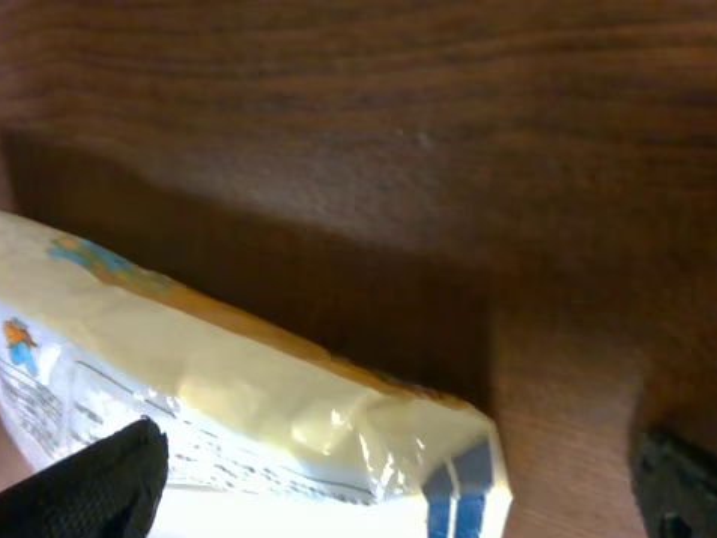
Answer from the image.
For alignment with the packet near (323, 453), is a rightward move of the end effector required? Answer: no
